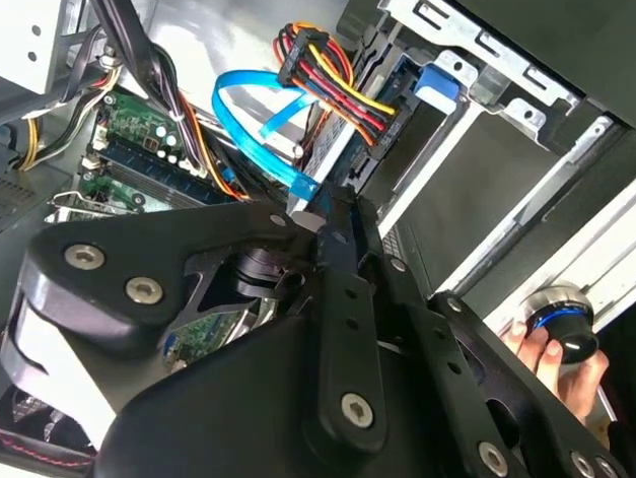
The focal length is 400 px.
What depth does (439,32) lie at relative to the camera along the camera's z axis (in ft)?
0.447

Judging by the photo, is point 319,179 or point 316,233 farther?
point 319,179

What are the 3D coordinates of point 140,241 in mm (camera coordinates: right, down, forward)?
(-35, 0, 78)

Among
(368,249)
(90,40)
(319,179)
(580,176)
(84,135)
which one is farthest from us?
(84,135)

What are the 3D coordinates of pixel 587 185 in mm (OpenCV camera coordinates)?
(107, -21, 159)

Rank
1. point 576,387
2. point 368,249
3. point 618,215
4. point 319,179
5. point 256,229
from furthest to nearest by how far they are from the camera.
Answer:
point 576,387, point 618,215, point 319,179, point 368,249, point 256,229

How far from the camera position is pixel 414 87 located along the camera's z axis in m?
0.161

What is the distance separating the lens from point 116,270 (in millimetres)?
69

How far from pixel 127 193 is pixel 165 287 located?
30.9 centimetres

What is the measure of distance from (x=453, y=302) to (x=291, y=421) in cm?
7.2

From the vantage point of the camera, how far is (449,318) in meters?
0.114

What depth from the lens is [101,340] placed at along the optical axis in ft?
0.211

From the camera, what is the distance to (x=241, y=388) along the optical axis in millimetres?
66

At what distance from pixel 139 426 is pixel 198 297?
4.4 centimetres

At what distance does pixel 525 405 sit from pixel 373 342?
4.4cm

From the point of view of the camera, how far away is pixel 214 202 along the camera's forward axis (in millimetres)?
322

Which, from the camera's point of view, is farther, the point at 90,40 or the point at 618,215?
the point at 618,215

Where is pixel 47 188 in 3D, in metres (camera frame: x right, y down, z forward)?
(-0.219, -0.041, 0.320)

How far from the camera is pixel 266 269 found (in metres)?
0.108

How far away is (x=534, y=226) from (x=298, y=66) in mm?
119

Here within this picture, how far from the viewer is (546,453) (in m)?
0.082

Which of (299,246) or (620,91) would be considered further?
(620,91)

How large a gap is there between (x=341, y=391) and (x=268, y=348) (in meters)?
0.017
